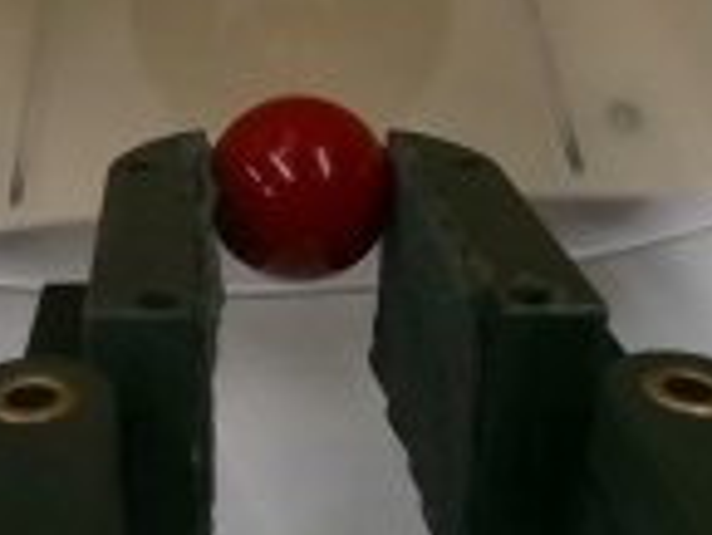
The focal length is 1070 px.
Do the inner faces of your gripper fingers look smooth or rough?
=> Rough, with ragged edges.
Estimate depth: the red ball knob at <301, 188>. [meters] Roughly is fine. Answer in a sentence.
=> The distance from the camera to the red ball knob at <301, 188> is 0.10 m.
I want to know how far the spot at <488, 277> is from the camera. [meters] Roughly is fine. Tell me briefly.
=> The scene depth at the spot at <488, 277> is 0.08 m.
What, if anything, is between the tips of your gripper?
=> A shiny red ball is between the tips of my gripper fingers.
The spot at <336, 375> and the red ball knob at <301, 188>: distance? [meters] Roughly is fine. Answer in a sentence.
=> The estimated distance from the red ball knob at <301, 188> to the spot at <336, 375> is 0.06 m.
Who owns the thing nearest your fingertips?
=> Can't tell from the photo.
